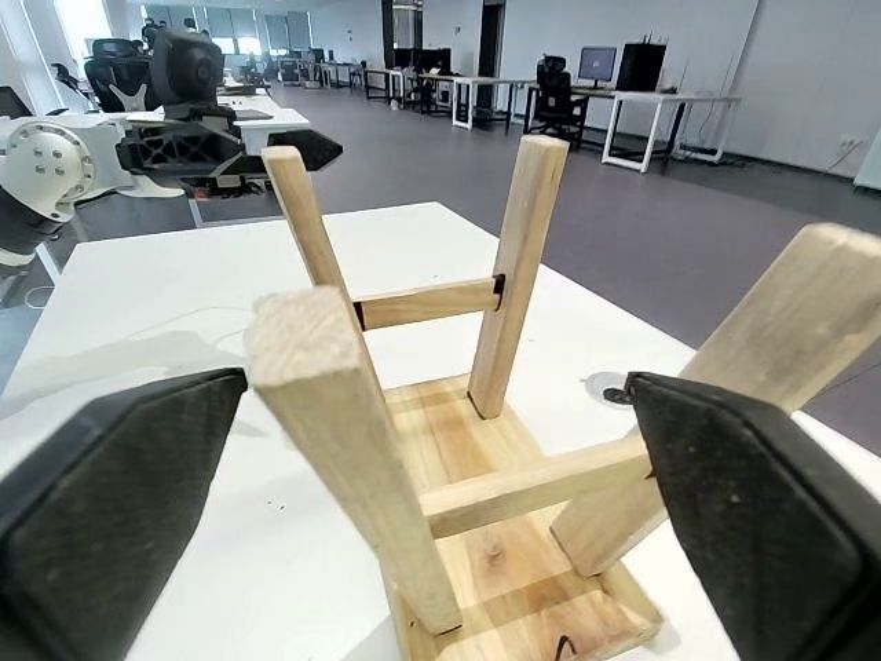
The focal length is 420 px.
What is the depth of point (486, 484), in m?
0.148
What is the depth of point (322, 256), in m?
0.201
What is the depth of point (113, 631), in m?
0.063
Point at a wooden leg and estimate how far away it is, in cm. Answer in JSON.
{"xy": [530, 200], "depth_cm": 22.4}
